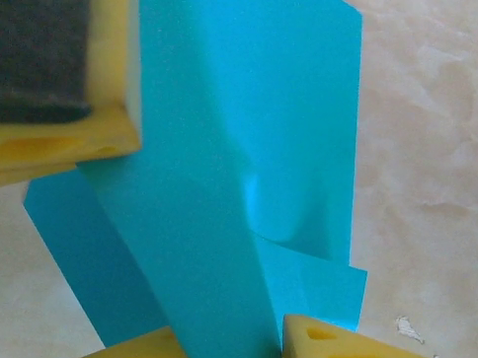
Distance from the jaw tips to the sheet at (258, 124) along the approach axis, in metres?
Around 0.054 metres forward.
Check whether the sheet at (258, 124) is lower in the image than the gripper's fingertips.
No.
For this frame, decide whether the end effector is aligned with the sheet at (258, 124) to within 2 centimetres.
No.
